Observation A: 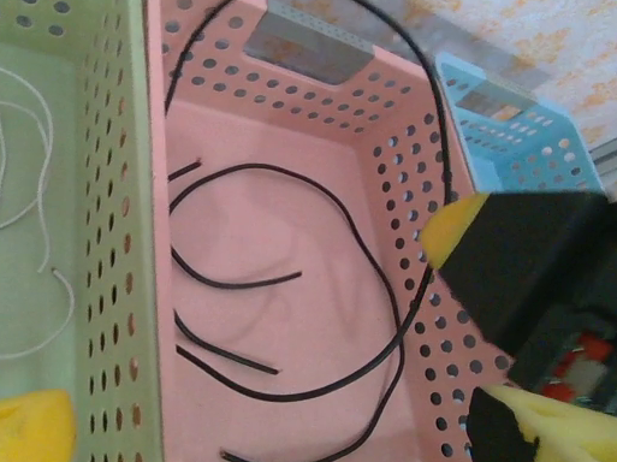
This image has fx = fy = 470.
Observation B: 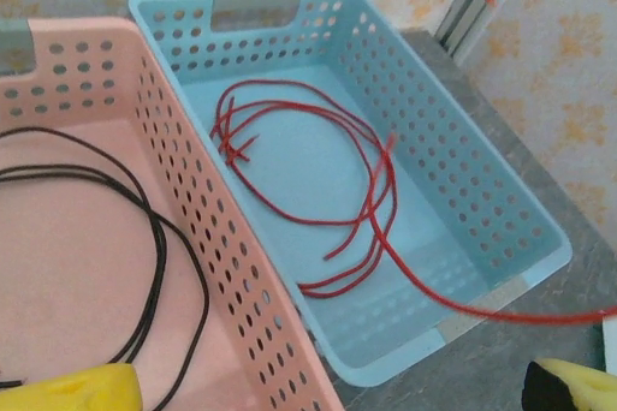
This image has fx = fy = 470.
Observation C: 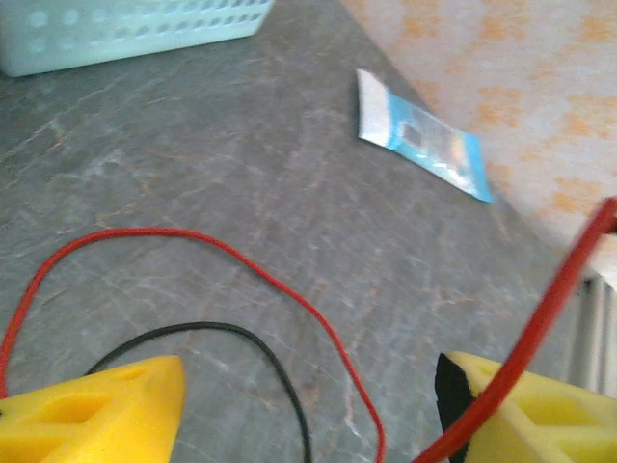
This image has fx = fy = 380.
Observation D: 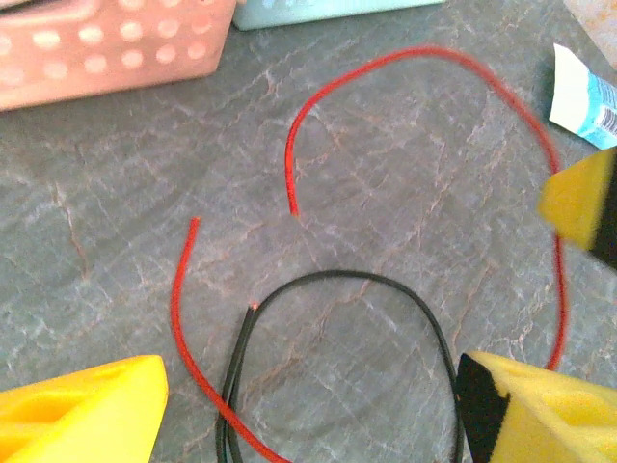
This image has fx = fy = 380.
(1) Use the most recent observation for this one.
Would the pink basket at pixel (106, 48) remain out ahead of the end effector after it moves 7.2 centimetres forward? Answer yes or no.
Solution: yes
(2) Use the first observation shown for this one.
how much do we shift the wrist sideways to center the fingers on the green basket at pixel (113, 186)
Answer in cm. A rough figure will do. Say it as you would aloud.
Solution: left by six centimetres
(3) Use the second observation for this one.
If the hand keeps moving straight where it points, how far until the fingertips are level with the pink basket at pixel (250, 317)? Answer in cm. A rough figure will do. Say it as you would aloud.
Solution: fourteen centimetres
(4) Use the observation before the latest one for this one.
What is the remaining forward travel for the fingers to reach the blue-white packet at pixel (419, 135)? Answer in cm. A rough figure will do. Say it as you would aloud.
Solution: twenty-nine centimetres
